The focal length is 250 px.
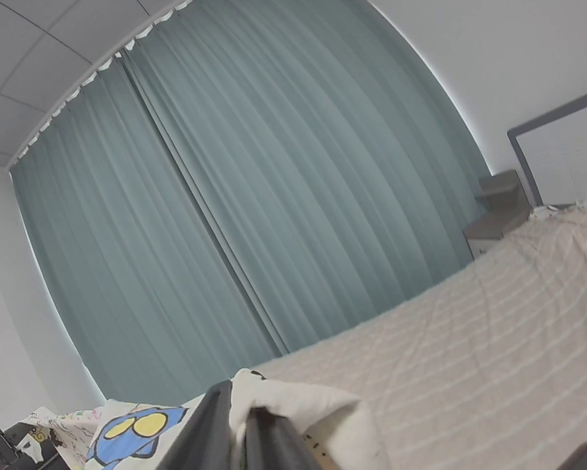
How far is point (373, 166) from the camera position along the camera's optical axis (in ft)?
4.882

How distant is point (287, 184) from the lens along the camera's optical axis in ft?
4.891

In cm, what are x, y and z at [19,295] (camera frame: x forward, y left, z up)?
(117.1, 205.2, -45.0)

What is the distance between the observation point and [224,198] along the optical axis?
1.485 meters

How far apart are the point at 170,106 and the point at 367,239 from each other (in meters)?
1.517

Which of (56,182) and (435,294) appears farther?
(56,182)

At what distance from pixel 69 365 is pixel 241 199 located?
1901 millimetres

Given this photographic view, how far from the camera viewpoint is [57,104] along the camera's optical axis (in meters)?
1.419

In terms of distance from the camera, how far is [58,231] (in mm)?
1479

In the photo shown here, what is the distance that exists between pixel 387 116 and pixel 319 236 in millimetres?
843

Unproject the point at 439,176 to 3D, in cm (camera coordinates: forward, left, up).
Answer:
(150.2, -90.6, 35.4)

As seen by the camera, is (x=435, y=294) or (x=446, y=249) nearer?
(x=435, y=294)

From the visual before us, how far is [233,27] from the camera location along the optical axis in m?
1.465

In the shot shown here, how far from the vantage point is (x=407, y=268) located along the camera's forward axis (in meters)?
1.498

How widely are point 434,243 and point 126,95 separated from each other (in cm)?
231.5

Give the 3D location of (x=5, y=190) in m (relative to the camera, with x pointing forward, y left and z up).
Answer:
(1.356, 2.595, 0.489)

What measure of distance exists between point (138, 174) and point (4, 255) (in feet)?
4.526

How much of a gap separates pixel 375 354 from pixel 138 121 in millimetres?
1946

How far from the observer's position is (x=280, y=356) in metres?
1.491

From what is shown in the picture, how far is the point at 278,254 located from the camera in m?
1.497

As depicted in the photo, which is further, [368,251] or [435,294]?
[368,251]
